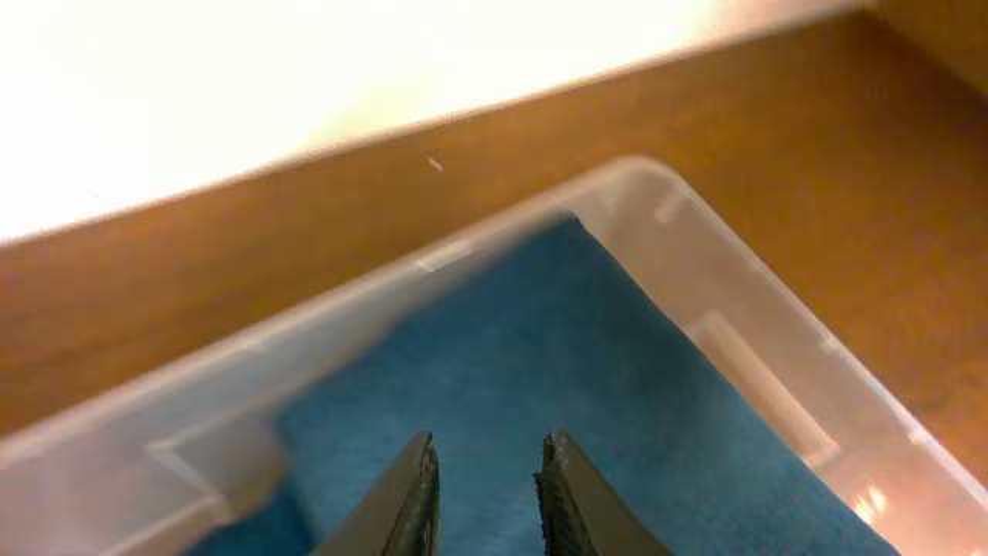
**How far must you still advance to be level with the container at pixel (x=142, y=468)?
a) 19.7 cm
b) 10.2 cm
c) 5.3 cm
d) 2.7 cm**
b

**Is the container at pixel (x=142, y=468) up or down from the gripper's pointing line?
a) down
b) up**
a

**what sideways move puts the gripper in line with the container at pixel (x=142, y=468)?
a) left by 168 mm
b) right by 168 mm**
a

